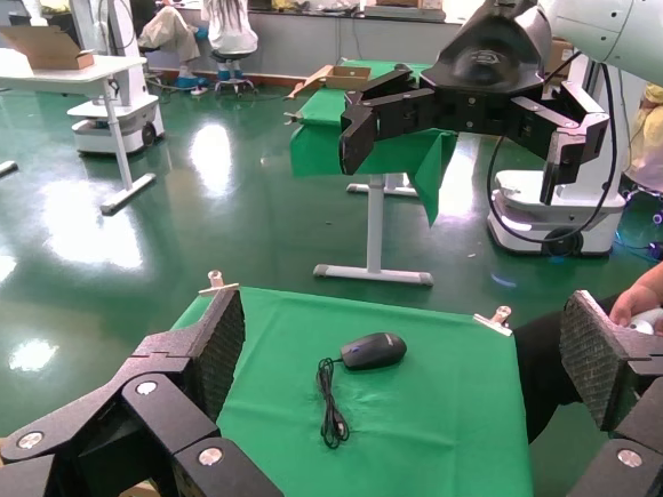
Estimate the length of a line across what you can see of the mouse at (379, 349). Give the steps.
Real span ~ 10.1 cm
Endpoints: (342, 357), (405, 345)
Span in pixels = sqrt((405 - 342)**2 + (357 - 345)**2) = 64 px
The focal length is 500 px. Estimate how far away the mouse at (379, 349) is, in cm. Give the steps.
Depth = focal length * real span / span in pixels = 500 * 10.1 / 64 = 78.9 cm
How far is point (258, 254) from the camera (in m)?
2.460
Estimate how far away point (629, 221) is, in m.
2.771
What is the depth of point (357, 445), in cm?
66.1
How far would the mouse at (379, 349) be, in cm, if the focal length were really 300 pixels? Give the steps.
Depth = focal length * real span / span in pixels = 300 * 10.1 / 64 = 47.3 cm
